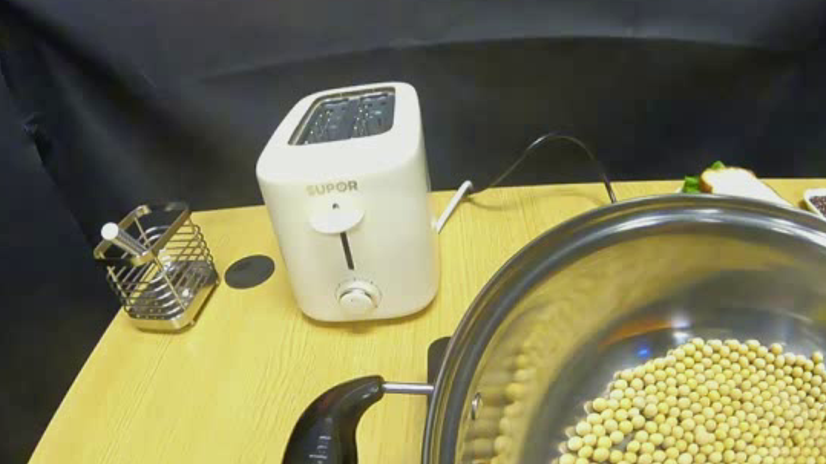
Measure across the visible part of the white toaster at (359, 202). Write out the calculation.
Physical size ~ 11.0 cm
Opposite edges: (271, 214), (427, 194)
Size in pixels = sqrt((427 - 271)**2 + (214 - 194)**2) = 157 px
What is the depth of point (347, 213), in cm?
32.3
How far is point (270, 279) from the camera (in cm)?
45.8
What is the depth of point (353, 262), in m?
0.351
